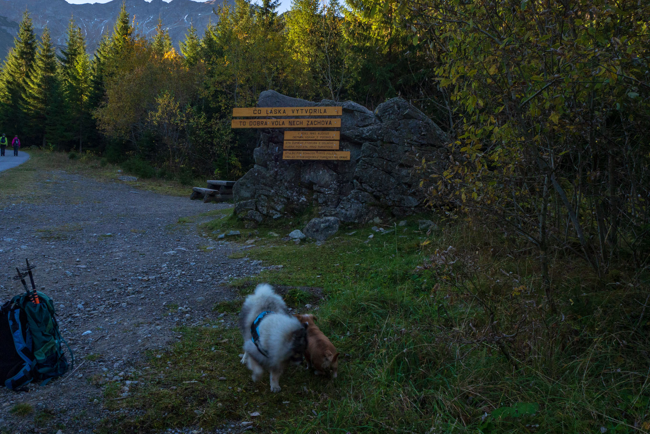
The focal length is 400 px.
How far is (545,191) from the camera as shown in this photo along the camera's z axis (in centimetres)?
381

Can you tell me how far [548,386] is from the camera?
3.08 metres

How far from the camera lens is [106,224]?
1145 cm

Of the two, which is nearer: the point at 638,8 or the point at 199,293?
the point at 638,8

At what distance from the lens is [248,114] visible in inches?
426

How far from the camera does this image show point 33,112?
37.8 metres

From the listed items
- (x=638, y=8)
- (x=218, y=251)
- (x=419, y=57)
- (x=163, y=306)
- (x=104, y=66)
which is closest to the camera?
(x=638, y=8)

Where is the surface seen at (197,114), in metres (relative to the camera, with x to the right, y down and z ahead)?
(-7.80, -6.28, 24.58)

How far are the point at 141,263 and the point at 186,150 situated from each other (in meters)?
18.3

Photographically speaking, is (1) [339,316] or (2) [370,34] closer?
(1) [339,316]

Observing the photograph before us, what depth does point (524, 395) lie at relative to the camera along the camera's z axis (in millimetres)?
3020

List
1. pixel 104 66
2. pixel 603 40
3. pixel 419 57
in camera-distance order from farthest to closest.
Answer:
pixel 104 66
pixel 419 57
pixel 603 40

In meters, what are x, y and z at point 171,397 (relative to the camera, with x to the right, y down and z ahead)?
(-1.26, 1.48, 3.30)

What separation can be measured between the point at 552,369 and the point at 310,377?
2.06m

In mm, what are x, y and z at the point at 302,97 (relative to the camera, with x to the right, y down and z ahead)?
(-1554, -8092, 27250)

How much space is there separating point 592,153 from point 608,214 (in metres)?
1.12

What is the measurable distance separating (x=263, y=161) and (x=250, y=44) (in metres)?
17.2

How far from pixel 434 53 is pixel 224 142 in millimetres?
20265

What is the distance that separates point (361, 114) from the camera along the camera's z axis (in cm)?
1012

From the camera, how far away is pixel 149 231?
35.7 feet

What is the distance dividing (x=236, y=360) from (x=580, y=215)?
14.2 feet

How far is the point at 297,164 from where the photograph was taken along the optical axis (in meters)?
10.6
